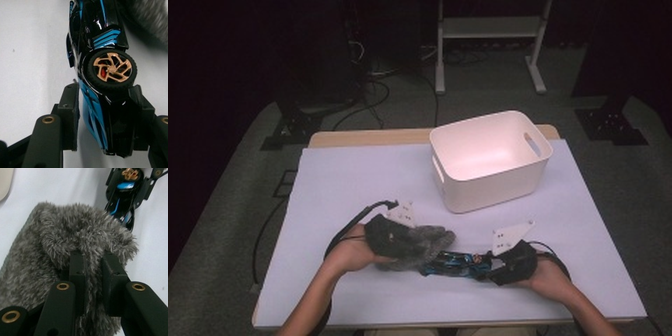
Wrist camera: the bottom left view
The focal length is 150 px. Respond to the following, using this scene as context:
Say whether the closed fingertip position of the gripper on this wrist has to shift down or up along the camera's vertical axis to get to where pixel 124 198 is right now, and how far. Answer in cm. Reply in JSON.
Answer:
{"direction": "up", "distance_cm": 6.7}

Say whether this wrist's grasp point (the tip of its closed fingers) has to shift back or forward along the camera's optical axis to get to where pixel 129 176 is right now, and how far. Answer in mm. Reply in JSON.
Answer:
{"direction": "forward", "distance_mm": 51}

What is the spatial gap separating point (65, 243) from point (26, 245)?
1.54 inches

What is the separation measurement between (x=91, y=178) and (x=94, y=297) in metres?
0.204

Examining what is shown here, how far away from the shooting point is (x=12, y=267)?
123mm

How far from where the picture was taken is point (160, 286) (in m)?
0.184

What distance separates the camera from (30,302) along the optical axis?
104mm

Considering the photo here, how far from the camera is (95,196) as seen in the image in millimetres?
226

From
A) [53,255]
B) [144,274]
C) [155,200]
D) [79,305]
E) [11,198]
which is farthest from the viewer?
[155,200]

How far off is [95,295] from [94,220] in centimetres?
5.6

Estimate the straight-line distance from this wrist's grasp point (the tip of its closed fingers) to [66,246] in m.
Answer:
0.022

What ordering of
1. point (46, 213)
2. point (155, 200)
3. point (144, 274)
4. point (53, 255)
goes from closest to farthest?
1. point (53, 255)
2. point (46, 213)
3. point (144, 274)
4. point (155, 200)

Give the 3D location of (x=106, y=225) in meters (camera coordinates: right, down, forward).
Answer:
(0.016, -0.019, 0.114)

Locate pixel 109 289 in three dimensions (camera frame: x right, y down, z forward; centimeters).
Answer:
(1.3, 1.9, 7.8)

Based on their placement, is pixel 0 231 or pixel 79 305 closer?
pixel 79 305

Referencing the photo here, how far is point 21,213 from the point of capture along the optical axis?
0.664ft

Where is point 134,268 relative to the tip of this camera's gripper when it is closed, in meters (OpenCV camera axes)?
(0.057, 0.013, 0.076)

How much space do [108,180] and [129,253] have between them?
11.9 centimetres

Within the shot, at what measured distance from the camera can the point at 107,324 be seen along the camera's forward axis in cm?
8.8

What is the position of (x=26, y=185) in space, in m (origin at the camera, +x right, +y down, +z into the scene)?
(-0.084, -0.097, 0.219)

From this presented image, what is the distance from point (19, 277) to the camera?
117 mm

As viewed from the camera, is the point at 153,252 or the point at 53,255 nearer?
the point at 53,255

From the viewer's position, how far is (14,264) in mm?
124

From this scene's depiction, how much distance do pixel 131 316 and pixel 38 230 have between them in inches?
3.70

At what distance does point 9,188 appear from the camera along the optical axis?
8.44 inches

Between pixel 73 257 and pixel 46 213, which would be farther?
pixel 46 213

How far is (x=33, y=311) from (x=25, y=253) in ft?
0.229
